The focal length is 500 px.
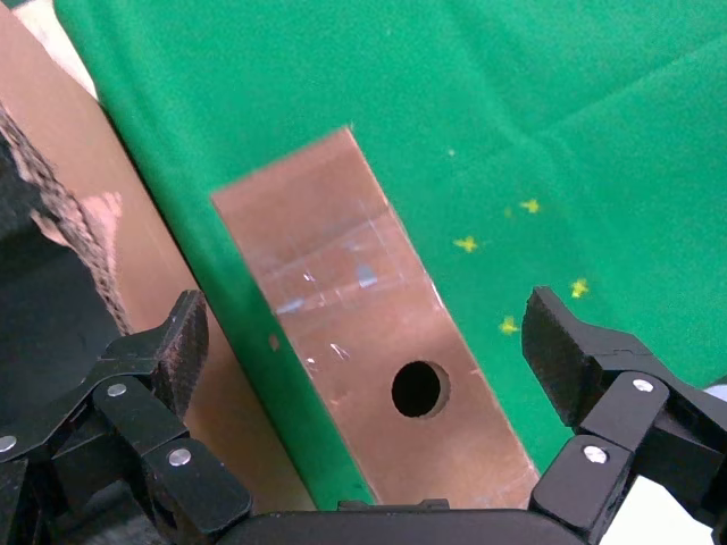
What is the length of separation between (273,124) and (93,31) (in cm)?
15.2

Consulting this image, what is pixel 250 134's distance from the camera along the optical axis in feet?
1.26

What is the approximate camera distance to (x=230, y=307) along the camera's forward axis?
15.09 inches

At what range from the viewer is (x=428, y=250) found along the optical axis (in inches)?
16.08

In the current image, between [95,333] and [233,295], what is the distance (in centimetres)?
13.6

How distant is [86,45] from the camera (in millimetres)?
362

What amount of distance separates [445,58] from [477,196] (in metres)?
0.12

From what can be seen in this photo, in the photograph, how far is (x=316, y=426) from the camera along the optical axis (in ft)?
1.31

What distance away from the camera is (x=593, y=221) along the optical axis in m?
0.43

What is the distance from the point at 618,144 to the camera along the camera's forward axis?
43.2 cm

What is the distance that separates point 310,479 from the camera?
0.40m

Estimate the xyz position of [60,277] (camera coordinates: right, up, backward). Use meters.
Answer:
(-0.258, -0.004, -0.404)

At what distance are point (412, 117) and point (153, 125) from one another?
20.4 cm

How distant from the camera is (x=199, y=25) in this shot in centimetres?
37.4

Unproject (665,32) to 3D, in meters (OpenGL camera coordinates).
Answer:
(0.255, 0.204, -0.436)

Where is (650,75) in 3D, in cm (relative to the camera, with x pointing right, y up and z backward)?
(24.2, 16.7, -43.4)

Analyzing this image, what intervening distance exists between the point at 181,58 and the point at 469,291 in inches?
11.56

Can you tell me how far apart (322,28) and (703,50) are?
0.33 m
